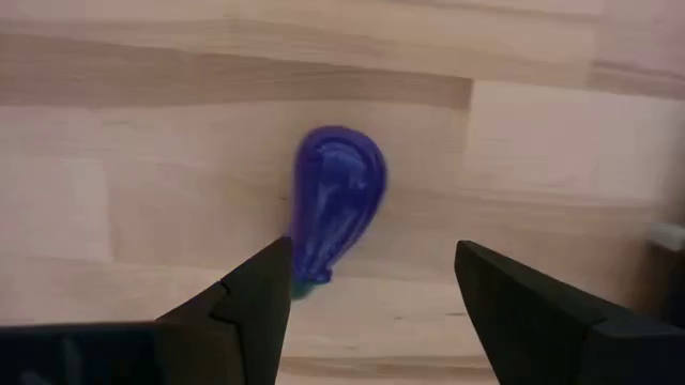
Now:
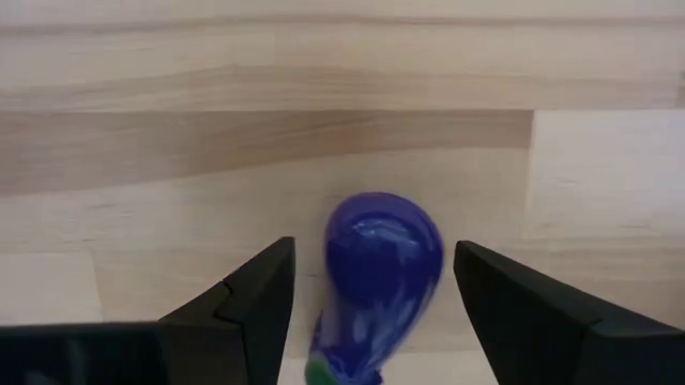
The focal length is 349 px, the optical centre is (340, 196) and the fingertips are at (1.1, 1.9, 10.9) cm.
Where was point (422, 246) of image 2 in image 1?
[370, 174]
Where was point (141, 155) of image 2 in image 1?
[155, 84]
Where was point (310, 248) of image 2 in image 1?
[281, 175]
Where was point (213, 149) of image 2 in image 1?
[213, 84]
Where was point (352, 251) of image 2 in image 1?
[316, 178]
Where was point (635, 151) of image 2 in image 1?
[554, 122]
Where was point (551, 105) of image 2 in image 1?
[487, 77]
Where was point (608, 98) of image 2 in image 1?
[534, 76]
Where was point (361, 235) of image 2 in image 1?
[325, 165]
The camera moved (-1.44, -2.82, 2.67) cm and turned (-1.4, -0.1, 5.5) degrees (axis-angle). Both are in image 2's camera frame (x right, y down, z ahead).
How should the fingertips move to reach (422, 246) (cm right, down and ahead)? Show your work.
Match in image 1: (370, 174)
Lens distortion: small
Without the rotation = (370, 174) rotated by (1.4, 0.1, -5.5) degrees = (368, 163)
Parallax in y = 163 - 246 = -83 px
Pixels from centre = 163 - 196 = -33 px
Depth = (focal length × move down - pixels from centre × move ahead) / parallax = (349 × (-2.82) - (-33) × 2.67) / (-83) = (-984.18 - (-88.11)) / (-83) = -896.07 / (-83) = 10.8 cm
Right of the camera = (x - centre x) × depth / focal length = (422 - 340) × 10.8 / 349 = 2.5 cm
Down from the camera = (y - centre y) × depth / focal length = (246 - 196) × 10.8 / 349 = 1.5 cm
Offset = (right, down, depth) - fingertips = (2.5, 1.5, 10.8) - (1.1, 1.9, 10.9) = (1.4, -0.4, -0.1) cm
Between the fingers? yes
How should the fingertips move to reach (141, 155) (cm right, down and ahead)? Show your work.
Match in image 1: (155, 84)
Lens distortion: small
Without the rotation = (155, 84) rotated by (1.4, 0.1, -5.5) degrees = (144, 93)
Parallax in y = 93 - 155 = -62 px
Pixels from centre = 93 - 196 = -103 px
Depth = (focal length × move down - pixels from centre × move ahead) / parallax = (349 × (-2.82) - (-103) × 2.67) / (-62) = (-984.18 - (-275.01)) / (-62) = -709.17 / (-62) = 11.4 cm
Right of the camera = (x - centre x) × depth / focal length = (141 - 340) × 11.4 / 349 = -6.5 cm
Down from the camera = (y - centre y) × depth / focal length = (155 - 196) × 11.4 / 349 = -1.3 cm
Offset = (right, down, depth) - fingertips = (-6.5, -1.3, 11.4) - (1.1, 1.9, 10.9) = (-7.6, -3.2, 0.5) cm
Between the fingers? no
